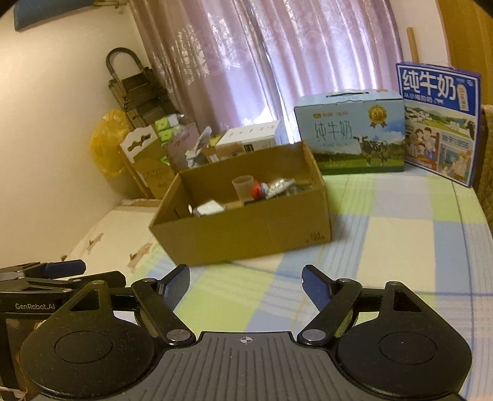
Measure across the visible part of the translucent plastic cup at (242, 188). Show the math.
Physical size: about 4.8 cm
Opposite edges: (236, 192), (254, 184)
Size in pixels = sqrt((254 - 236)^2 + (192 - 184)^2) = 20 px
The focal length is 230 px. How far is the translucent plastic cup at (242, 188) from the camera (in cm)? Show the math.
Depth = focal length * physical size / size in pixels = 230 * 4.8 / 20 = 55.2 cm
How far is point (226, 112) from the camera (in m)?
1.639
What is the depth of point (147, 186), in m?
1.440
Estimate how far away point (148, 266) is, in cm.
51.6
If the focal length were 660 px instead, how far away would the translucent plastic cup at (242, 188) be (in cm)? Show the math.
Depth = focal length * physical size / size in pixels = 660 * 4.8 / 20 = 158.4 cm
